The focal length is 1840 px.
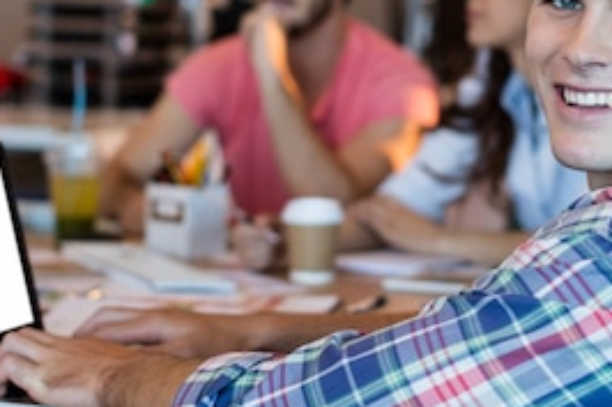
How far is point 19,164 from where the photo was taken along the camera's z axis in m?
4.92

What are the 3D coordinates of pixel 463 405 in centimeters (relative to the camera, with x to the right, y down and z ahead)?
(11, 15, 133)

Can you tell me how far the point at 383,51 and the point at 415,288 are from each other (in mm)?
1170

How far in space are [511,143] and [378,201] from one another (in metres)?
0.23

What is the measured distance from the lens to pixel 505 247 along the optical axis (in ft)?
8.66

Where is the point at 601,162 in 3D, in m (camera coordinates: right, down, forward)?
(0.24, -0.03, 1.46)

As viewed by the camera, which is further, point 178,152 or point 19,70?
point 19,70

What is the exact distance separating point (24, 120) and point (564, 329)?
12.7 feet

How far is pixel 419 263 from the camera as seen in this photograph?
2692 millimetres

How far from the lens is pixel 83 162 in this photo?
2845 mm

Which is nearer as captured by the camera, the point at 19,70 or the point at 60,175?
the point at 60,175

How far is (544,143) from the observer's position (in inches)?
110

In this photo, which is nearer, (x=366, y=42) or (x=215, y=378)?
(x=215, y=378)

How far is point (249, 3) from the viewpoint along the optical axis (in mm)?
5874

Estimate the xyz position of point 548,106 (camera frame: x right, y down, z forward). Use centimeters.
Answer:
(20, -8, 151)

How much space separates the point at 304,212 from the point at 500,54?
0.57 meters

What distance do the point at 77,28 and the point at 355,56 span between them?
222 centimetres

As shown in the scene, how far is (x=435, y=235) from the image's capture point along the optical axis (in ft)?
8.84

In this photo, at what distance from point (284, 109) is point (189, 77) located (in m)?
0.41

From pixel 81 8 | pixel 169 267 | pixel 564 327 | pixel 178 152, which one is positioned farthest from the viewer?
pixel 81 8

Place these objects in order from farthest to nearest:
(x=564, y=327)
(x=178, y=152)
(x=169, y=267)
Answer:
(x=178, y=152), (x=169, y=267), (x=564, y=327)

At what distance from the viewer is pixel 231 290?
2.41m

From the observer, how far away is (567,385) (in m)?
1.30
